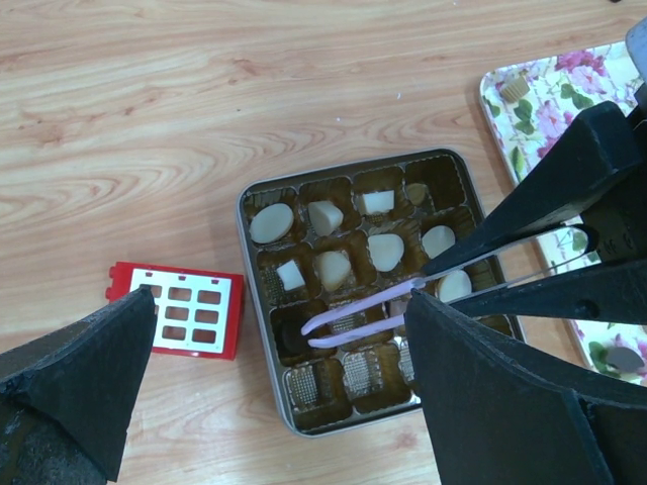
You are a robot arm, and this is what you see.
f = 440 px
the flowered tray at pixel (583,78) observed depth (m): 0.427
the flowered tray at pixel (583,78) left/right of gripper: right
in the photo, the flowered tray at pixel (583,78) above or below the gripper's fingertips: above
